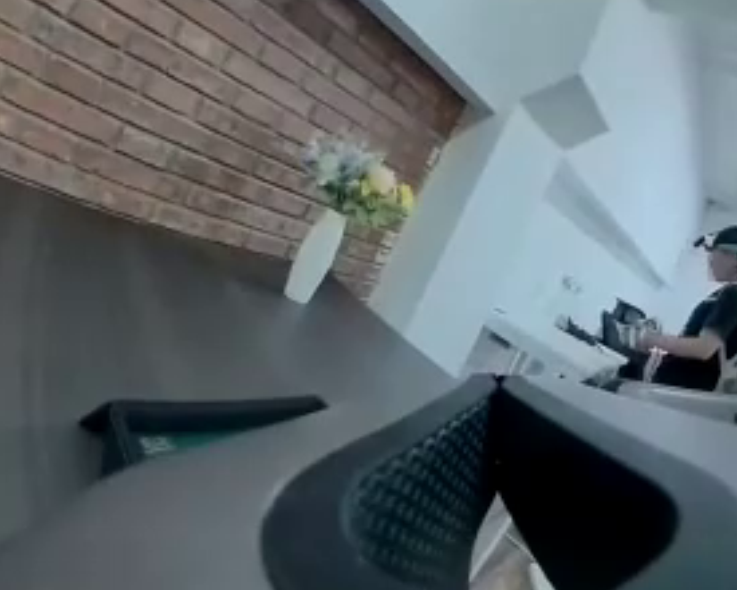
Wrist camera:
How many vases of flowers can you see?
One
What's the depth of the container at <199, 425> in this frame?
13.4 in
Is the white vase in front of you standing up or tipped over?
Standing up
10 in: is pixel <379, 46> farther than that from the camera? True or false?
true
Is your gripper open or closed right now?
Closed
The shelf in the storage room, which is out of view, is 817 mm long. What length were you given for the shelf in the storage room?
The shelf in the storage room is 817 mm long.
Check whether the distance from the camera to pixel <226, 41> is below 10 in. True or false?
false
